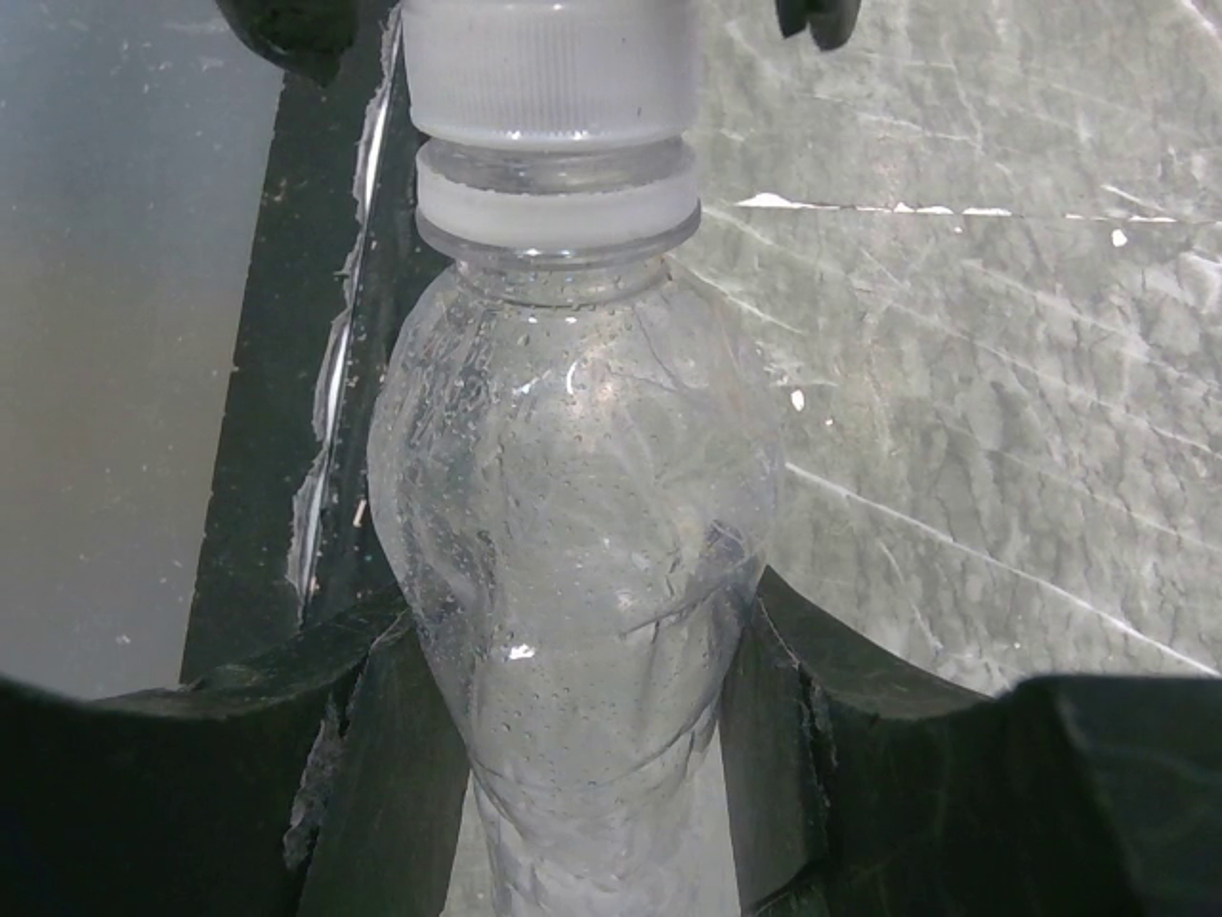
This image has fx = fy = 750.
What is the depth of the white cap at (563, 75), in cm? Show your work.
True span ≈ 2.8 cm
Edges: (409, 75), (697, 75)
Span in the image = 697 - 409 = 288 px
Depth = focal length * true span / span in the image = 750 * 2.8 / 288 = 7.3 cm
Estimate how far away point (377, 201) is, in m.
0.34
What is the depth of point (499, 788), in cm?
10.5
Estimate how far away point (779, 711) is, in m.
0.08
